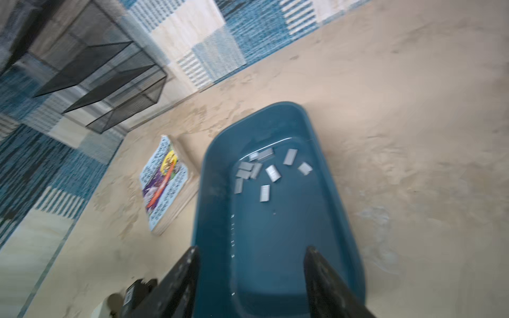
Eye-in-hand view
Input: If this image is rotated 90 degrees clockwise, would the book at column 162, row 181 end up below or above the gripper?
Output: Above.
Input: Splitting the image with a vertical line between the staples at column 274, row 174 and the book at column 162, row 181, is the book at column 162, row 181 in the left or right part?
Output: Left.
